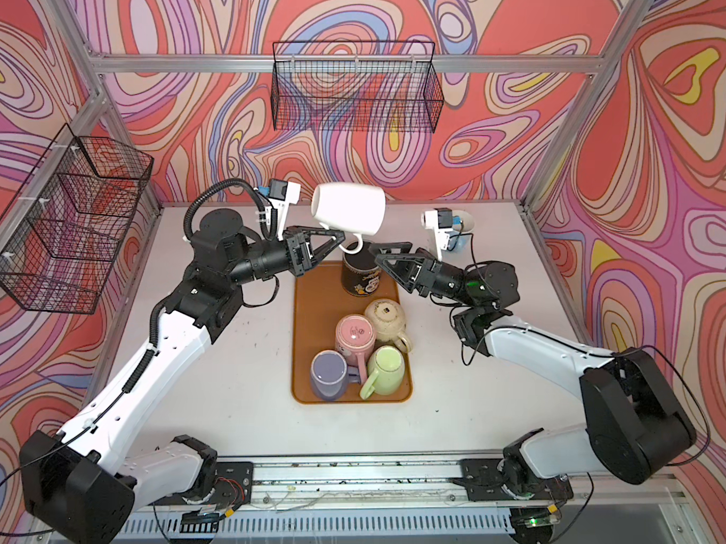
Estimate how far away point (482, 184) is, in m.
1.24
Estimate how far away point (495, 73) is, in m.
0.96
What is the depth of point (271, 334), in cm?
95.2
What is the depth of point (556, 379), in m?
0.53
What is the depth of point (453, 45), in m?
0.91
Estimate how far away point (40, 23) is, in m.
0.78
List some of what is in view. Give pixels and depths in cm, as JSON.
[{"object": "beige speckled mug", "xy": [388, 317], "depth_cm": 88.2}, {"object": "pink mug", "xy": [355, 333], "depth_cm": 83.1}, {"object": "purple mug", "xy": [330, 371], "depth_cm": 81.2}]
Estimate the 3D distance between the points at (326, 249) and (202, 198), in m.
0.22
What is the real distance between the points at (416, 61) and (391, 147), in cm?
27.2
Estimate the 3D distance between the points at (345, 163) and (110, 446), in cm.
92.6
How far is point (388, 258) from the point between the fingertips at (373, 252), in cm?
4.5
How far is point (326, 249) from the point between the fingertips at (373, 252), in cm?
9.6
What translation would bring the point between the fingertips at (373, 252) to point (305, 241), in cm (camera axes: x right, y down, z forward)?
-11.2, -1.8, -7.6
